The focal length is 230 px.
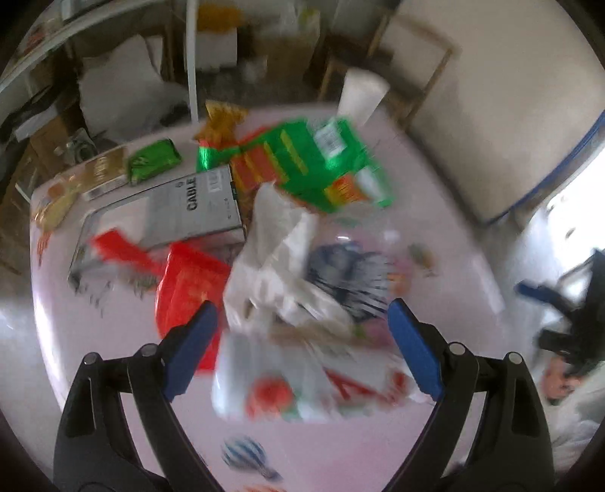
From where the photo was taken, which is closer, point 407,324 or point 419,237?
point 407,324

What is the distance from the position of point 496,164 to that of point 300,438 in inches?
54.78

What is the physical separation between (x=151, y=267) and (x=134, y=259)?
0.061ft

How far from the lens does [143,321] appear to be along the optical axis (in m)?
0.188

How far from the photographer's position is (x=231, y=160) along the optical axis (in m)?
0.270

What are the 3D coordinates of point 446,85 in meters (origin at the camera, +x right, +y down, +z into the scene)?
(0.834, -0.919, 0.931)

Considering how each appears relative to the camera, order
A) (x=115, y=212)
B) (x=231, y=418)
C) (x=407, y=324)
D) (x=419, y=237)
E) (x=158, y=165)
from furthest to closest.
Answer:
(x=419, y=237)
(x=158, y=165)
(x=115, y=212)
(x=231, y=418)
(x=407, y=324)

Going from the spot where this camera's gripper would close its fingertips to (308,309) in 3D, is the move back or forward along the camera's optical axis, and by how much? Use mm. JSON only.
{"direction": "forward", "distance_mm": 55}

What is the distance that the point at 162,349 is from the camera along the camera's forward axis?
68mm

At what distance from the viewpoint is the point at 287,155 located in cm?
28.8

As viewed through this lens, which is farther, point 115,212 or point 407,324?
point 115,212

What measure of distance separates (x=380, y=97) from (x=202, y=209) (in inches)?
12.68

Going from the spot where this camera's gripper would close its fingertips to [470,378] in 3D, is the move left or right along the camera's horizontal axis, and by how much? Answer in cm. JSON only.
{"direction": "right", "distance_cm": 5.5}

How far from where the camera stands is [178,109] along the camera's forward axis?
91.8cm

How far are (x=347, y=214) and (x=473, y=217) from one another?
1.226 m

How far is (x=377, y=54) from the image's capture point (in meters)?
0.893

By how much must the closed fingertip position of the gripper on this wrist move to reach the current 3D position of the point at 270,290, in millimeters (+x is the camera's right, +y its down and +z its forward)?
(-27, 4, 57)

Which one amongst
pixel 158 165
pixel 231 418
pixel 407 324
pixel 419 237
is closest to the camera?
pixel 407 324

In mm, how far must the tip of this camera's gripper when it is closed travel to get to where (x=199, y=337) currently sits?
63

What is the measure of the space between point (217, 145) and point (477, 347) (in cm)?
46.1

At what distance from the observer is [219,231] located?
18.9 cm

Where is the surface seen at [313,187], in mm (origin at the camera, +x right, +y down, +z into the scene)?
(13, -70, 290)

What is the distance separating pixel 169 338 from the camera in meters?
0.074

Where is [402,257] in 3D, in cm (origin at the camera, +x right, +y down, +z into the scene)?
(12.7, 1.8, 28.1)

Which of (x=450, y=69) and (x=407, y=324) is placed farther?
(x=450, y=69)

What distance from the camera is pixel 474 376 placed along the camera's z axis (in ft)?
0.171

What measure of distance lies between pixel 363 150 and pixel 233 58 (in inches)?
61.54
